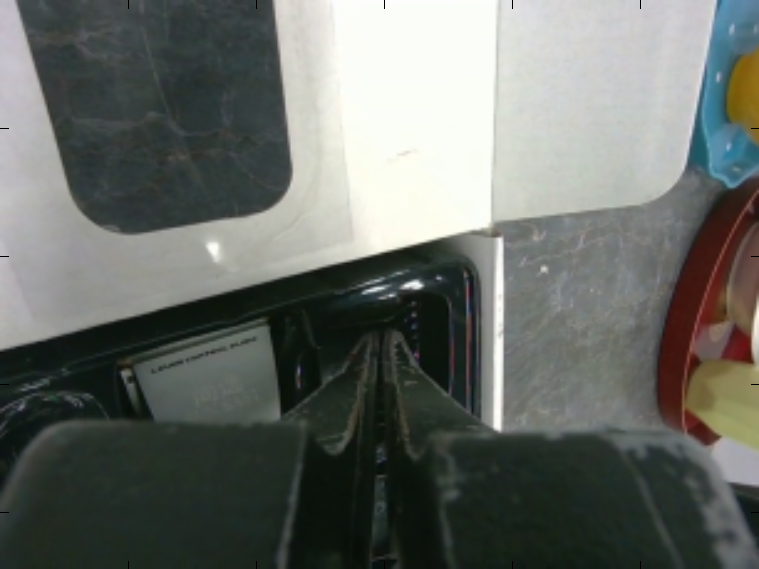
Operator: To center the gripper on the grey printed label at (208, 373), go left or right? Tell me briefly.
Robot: left
